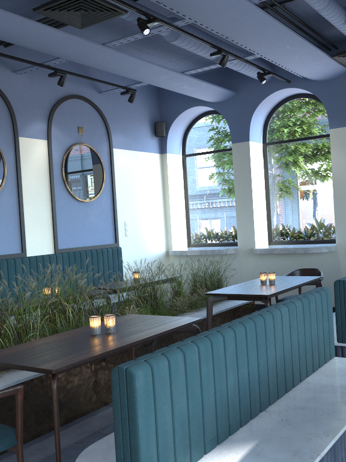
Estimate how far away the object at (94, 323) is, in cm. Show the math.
Edges: (94, 315), (96, 334)
Physical span ≈ 13.4 cm
Span in pixels = sqrt((96 - 94)^2 + (334 - 315)^2) = 19 px
Focal length ≈ 530 px
Distance from the camera = focal length * physical span / span in pixels = 530 * 13.4 / 19 = 373.8 cm
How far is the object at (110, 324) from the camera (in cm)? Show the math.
Edges: (109, 313), (109, 333)
Physical span ≈ 13.3 cm
Span in pixels = 333 - 313 = 20 px
Distance from the camera = focal length * physical span / span in pixels = 530 * 13.3 / 20 = 352.4 cm
